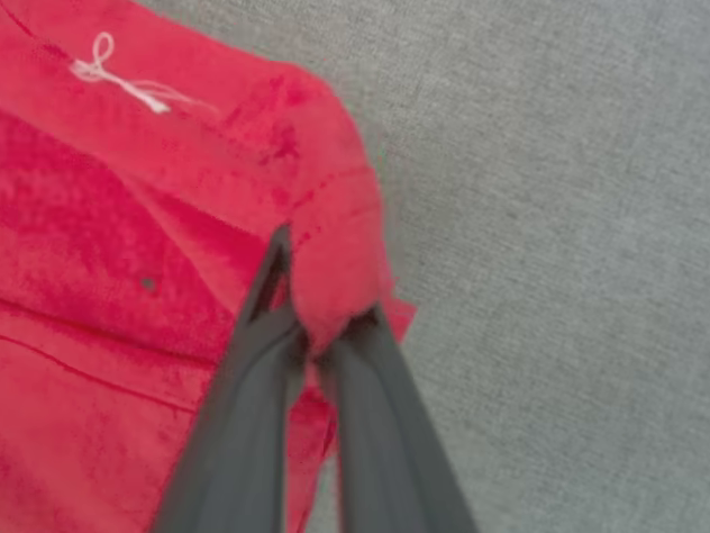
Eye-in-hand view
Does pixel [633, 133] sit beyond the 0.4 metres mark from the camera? No
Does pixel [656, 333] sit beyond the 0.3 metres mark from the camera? No
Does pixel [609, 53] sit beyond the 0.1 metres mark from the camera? Yes
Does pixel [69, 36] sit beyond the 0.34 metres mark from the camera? No
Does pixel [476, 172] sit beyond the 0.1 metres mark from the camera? Yes
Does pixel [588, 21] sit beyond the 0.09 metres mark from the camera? Yes
